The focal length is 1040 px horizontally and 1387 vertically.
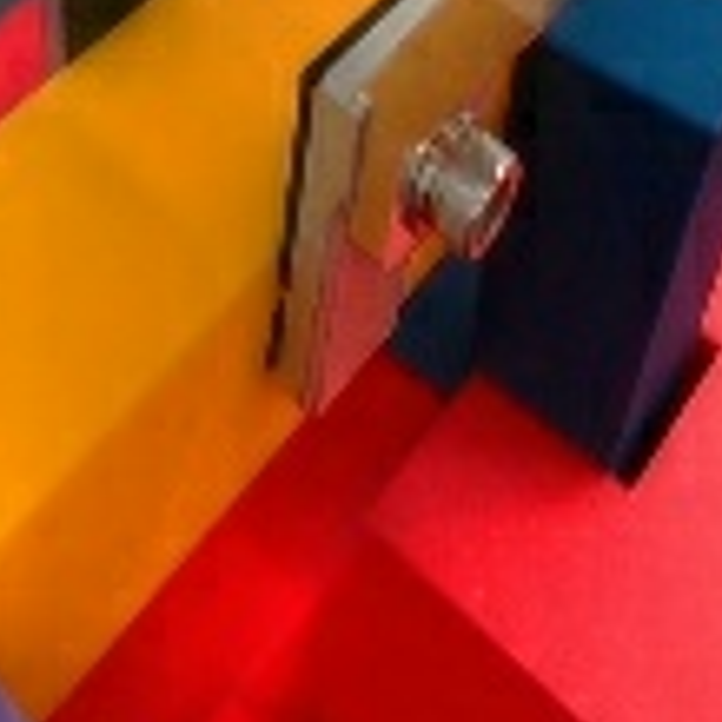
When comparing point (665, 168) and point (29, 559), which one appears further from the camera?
point (665, 168)

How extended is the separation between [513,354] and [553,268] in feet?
0.060

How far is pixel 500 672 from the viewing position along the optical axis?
0.174m

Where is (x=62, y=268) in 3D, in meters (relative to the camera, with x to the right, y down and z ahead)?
(-0.034, -0.008, 0.117)

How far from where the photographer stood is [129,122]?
0.131 meters

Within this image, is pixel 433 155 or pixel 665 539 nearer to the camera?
pixel 433 155

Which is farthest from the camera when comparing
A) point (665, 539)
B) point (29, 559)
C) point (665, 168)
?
point (665, 539)

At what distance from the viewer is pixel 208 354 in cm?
12.0

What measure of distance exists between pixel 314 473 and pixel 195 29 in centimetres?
7.6

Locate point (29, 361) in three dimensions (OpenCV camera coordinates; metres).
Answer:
(-0.036, 0.000, 0.110)

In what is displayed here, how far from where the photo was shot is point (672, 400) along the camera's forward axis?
210 millimetres

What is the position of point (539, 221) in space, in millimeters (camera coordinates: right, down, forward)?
(27, -16, 174)

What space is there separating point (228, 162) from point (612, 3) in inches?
2.55

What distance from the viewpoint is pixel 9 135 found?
4.92 inches

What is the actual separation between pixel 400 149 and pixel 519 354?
82mm

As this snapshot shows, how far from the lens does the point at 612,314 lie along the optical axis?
17.3 cm

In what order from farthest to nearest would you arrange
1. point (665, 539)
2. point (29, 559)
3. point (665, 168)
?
point (665, 539)
point (665, 168)
point (29, 559)

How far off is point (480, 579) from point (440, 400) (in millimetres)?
38

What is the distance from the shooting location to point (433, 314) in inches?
8.63

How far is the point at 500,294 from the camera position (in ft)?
0.616

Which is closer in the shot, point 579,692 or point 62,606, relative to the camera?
point 62,606

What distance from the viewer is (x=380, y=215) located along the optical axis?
11.5cm
